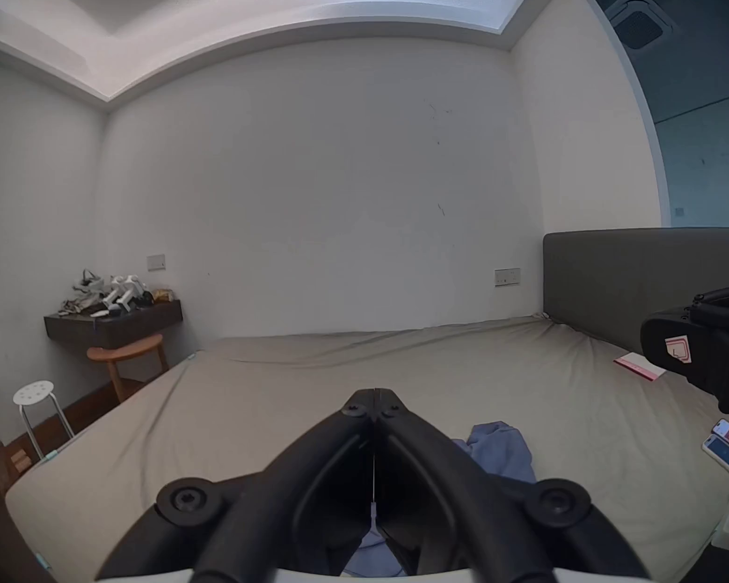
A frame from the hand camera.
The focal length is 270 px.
(1) How much distance separates the camera from point (x=433, y=129)? Tell me briefly.
Solution: The distance between the lens and point (x=433, y=129) is 128 cm.
(2) Please determine how far apart point (x=444, y=285) and point (x=594, y=389) are. Answer in a sentence.
Solution: The vector from point (x=444, y=285) to point (x=594, y=389) has a length of 94 cm.
(3) need distance point (x=188, y=103) to point (x=232, y=217)
Answer in a sentence.
Solution: Taking depth into account, point (x=188, y=103) and point (x=232, y=217) are 95 cm apart.
(4) Is point (x=594, y=389) farther from the camera than point (x=369, y=64)? True or false?
Solution: false
(5) Tell me how far into the scene point (x=232, y=217) sits, measured from the camera. Tell me briefly.
Solution: Point (x=232, y=217) sits 136 cm from the camera.
(6) Tell me how far it is between point (x=268, y=311) and point (x=433, y=129). Tell me briefly.
Solution: Point (x=268, y=311) and point (x=433, y=129) are 140 cm apart.
(7) i need the depth for point (x=268, y=311)
Answer in a sentence.
Solution: The distance from the camera to point (x=268, y=311) comes out to 144 cm.
